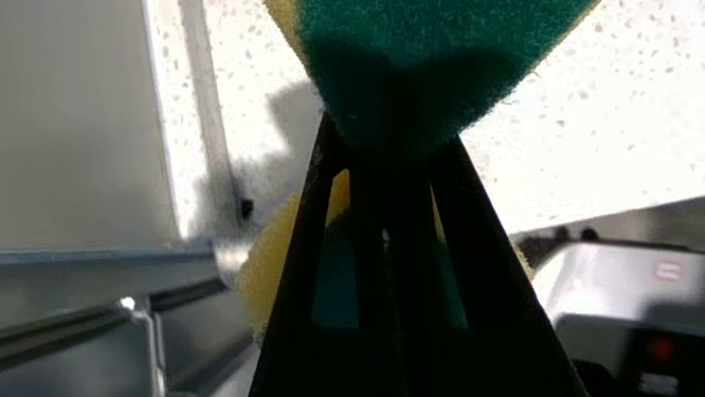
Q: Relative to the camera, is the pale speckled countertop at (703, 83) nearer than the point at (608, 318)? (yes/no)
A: yes
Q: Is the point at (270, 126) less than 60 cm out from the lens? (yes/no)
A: yes
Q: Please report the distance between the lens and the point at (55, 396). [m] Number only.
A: 0.249
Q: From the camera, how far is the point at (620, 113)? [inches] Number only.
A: 12.0
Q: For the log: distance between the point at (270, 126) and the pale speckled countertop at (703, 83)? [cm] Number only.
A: 19.2
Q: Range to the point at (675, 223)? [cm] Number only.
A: 106.0
